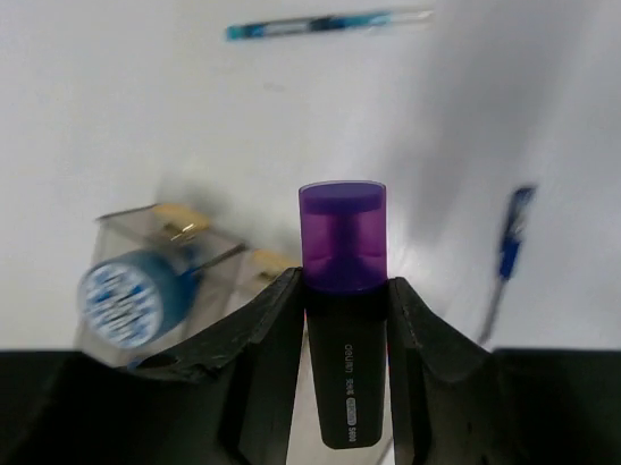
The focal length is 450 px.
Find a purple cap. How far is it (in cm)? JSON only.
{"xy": [342, 230], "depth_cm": 12.9}
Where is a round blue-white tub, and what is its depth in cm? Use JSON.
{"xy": [122, 298], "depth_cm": 28.3}
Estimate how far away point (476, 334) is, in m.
0.320
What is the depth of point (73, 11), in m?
0.324
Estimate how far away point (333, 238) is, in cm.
13.0
